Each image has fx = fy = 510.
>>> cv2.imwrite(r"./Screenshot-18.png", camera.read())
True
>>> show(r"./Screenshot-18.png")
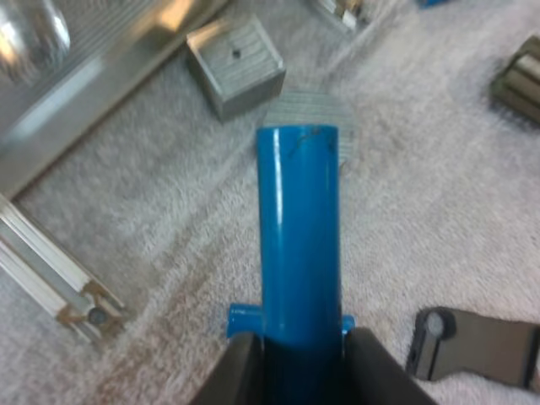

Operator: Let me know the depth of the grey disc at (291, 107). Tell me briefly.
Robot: Roughly 10.7 inches from the viewpoint.
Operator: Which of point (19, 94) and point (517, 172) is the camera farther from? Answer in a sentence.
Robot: Point (517, 172) lies farther out.
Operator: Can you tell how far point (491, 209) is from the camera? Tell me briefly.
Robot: Close to 11.7 inches.
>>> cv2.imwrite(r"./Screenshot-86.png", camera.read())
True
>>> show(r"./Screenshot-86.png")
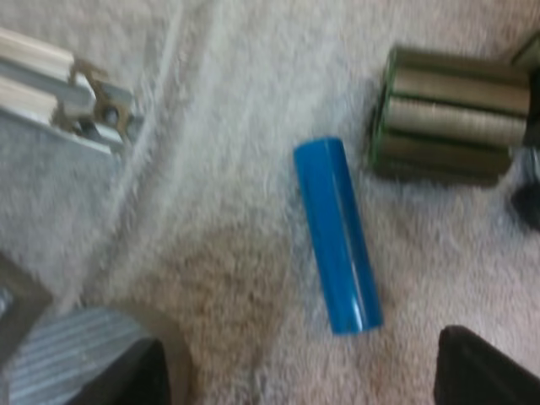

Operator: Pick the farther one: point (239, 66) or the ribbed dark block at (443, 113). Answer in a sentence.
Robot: Point (239, 66) is the farther one.
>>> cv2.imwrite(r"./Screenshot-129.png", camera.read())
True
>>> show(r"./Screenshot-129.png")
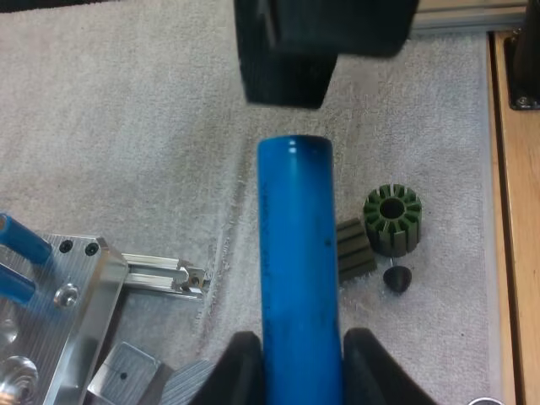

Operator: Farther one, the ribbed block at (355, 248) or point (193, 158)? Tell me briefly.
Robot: Looks like point (193, 158).
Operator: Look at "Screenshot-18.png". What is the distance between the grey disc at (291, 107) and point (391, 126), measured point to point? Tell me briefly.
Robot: About 2.7 inches, straight-line.
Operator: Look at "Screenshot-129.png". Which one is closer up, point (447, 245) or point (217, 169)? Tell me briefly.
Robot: Point (447, 245), by the look of it.
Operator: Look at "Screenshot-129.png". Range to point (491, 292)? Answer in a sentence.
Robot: It's roughly 14.1 inches from the lens.
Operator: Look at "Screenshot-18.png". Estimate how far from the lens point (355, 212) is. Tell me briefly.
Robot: 11.4 inches.
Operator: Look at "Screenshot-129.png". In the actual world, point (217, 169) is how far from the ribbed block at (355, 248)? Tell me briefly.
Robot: Best guess: 6.4 inches.
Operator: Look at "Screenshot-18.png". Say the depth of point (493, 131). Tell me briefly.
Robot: Somewhere near 12.1 inches.
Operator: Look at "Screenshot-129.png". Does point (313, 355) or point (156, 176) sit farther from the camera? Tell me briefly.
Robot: Point (156, 176), I'd say.
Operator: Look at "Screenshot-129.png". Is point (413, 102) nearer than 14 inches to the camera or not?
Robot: no
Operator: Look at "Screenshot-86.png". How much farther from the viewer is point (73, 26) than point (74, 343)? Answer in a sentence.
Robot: Point (73, 26) is farther by 1.6 inches.
